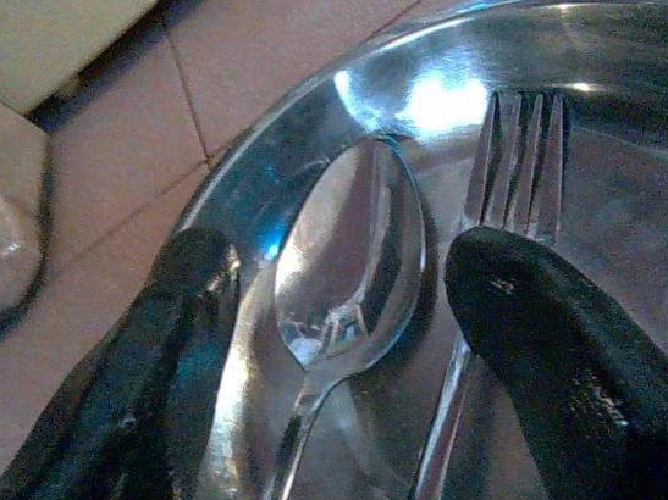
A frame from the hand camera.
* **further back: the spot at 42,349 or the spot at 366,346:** spot at 42,349
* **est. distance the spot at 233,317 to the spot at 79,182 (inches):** 6.6
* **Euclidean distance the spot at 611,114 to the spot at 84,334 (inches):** 7.3
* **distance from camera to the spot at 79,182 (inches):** 8.8
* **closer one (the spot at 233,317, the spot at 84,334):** spot at 233,317
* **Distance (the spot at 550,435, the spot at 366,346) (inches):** 2.0
